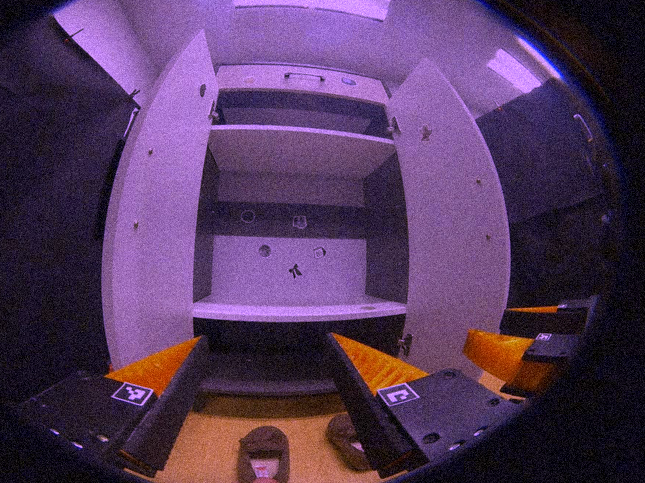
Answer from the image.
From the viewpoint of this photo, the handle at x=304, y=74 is 50 centimetres away.
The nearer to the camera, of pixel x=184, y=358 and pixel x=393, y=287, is pixel x=184, y=358.
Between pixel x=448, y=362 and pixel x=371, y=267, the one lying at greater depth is pixel x=371, y=267.
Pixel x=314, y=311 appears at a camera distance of 46 centimetres.
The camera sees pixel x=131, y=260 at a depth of 17 centimetres.
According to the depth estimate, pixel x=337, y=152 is 58 centimetres from the camera.
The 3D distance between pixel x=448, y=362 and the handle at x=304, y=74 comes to 82 centimetres.
